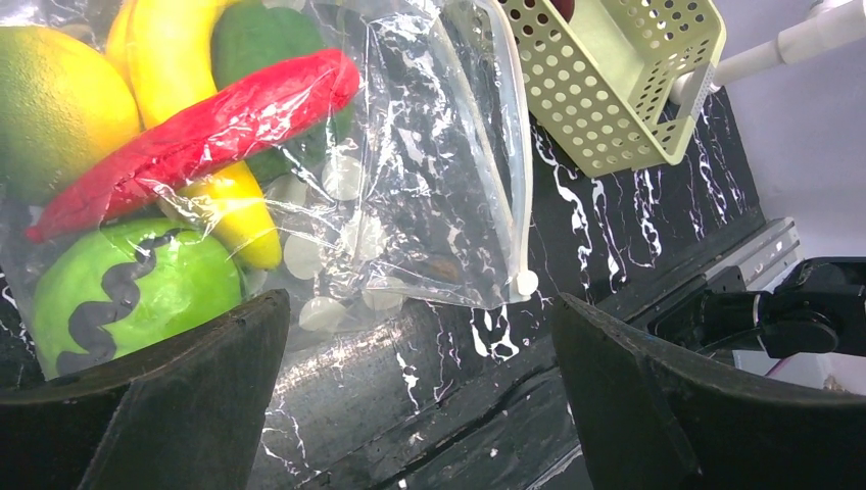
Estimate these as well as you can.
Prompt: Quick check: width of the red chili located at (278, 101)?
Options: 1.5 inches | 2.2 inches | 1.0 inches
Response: 1.0 inches

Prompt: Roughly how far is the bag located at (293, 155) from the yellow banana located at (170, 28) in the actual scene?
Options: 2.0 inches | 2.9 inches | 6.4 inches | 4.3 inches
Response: 2.9 inches

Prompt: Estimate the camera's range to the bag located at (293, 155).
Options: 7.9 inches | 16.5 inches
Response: 7.9 inches

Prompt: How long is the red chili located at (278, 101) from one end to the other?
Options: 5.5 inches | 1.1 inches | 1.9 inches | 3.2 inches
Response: 5.5 inches

